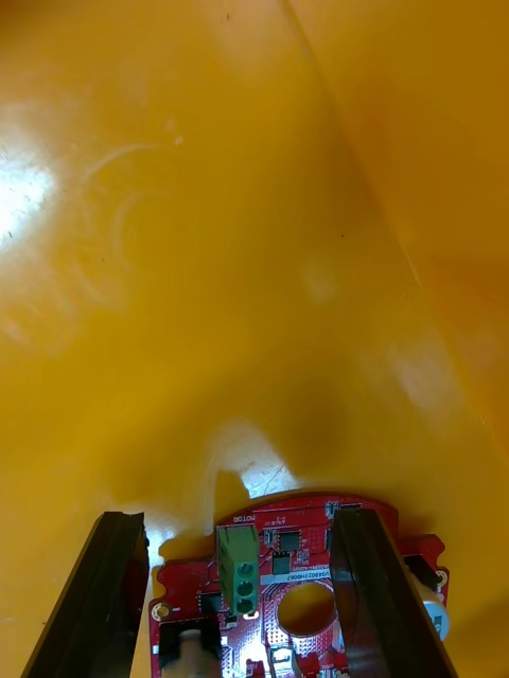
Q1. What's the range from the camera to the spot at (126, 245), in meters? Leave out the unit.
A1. 0.091

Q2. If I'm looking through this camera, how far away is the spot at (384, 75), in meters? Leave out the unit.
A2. 0.087

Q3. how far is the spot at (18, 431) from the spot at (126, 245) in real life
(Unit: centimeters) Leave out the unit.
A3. 5.4

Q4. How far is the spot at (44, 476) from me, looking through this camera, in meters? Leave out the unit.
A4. 0.106

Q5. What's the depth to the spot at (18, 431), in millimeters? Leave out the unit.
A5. 101

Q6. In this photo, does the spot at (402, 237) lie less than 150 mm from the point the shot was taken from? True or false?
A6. true

